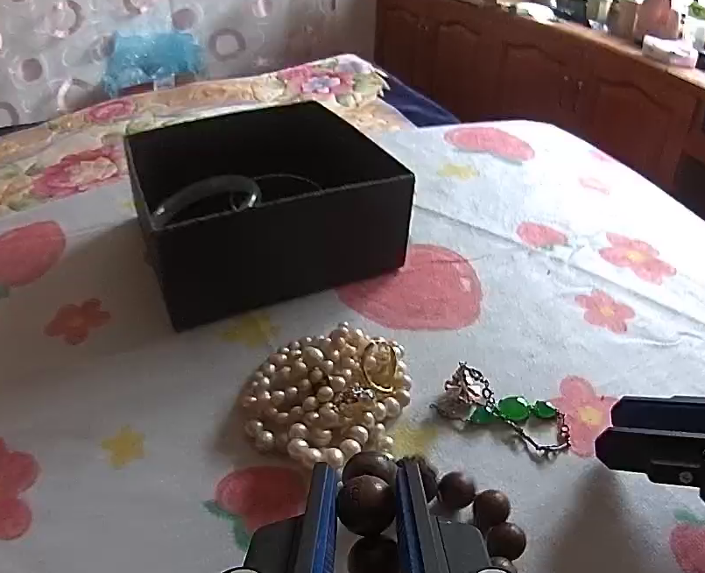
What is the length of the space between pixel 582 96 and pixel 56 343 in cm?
153.8

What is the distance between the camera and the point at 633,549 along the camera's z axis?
0.16m

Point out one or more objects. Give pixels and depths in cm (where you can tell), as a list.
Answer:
- brown wooden bead bracelet [373, 510]
- dark bangle [207, 197]
- black open box [272, 210]: 23.2 cm
- pearl necklace [320, 394]

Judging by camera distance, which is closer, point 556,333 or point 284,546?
point 284,546

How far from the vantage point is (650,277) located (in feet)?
1.00

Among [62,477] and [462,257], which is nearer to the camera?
[62,477]

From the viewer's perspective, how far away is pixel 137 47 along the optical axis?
1.81 m

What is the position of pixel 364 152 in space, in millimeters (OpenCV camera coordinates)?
(7, -76, 297)

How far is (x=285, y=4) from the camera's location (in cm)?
196.7

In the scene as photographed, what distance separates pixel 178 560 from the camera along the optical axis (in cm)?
15.8

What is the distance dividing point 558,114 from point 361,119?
67.1 centimetres

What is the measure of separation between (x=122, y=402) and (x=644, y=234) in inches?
13.69

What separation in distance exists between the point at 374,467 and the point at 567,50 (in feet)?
5.26

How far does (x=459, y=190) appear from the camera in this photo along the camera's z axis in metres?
0.37

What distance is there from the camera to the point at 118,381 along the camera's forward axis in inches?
8.71

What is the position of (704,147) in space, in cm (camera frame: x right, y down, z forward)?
(86.3, -37.0, 110.2)

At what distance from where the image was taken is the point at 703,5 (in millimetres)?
1222

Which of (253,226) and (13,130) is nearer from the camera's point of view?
(253,226)
